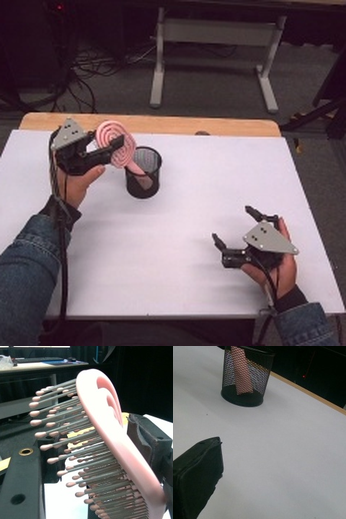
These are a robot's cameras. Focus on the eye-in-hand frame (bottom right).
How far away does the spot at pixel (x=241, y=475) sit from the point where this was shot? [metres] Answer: Its depth is about 0.17m.
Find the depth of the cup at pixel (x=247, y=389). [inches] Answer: 11in.
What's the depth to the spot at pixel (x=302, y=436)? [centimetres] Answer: Somewhere near 26cm.
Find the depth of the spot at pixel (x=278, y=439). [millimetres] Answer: I'd say 238mm.
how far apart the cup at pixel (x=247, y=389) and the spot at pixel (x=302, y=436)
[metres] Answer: Looks like 0.12m.
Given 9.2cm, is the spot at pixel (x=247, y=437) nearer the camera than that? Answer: No
